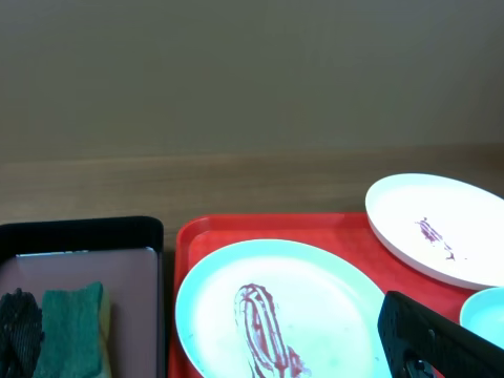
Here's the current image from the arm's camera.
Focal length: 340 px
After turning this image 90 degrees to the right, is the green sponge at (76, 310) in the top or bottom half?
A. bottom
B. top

B

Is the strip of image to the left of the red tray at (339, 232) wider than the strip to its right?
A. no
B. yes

B

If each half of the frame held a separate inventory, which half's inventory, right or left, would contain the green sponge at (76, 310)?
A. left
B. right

A

